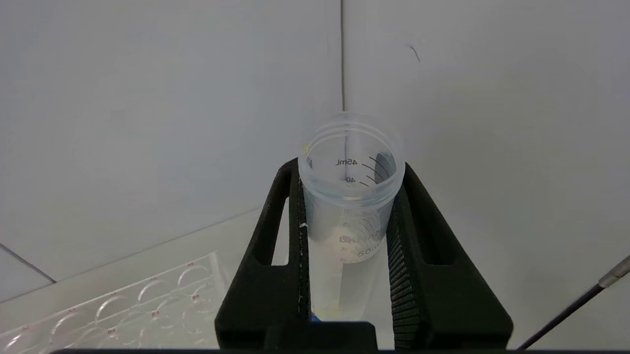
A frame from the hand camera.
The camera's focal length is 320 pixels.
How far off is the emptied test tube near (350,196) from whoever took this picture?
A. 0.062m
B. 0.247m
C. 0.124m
C
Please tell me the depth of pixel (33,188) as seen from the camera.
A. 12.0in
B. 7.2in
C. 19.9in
A
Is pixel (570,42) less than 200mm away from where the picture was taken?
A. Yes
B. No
A
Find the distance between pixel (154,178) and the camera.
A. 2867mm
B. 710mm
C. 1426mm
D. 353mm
D
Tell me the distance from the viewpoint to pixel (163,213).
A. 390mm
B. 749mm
A
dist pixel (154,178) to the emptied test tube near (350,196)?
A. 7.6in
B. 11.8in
B
